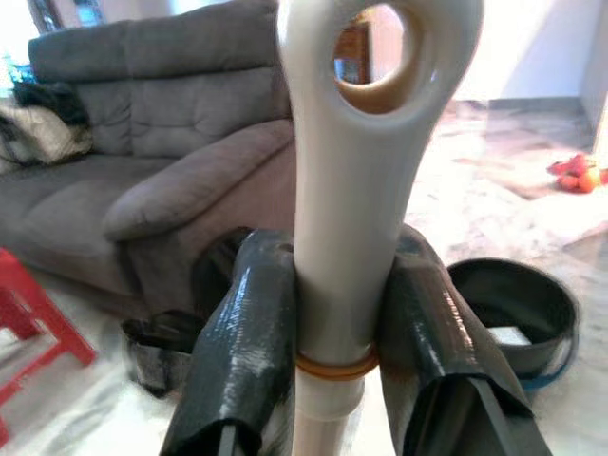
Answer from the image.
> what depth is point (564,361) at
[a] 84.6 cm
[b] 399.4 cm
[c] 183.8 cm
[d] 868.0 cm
[a]
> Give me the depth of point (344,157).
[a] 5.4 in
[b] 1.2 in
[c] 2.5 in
[c]
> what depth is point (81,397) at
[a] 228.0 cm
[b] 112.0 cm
[b]
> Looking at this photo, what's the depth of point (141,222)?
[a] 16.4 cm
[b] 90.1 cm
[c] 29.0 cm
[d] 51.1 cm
[b]
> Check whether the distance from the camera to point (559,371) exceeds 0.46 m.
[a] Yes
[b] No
[a]
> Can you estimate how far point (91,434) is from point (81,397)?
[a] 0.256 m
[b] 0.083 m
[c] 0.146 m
[c]
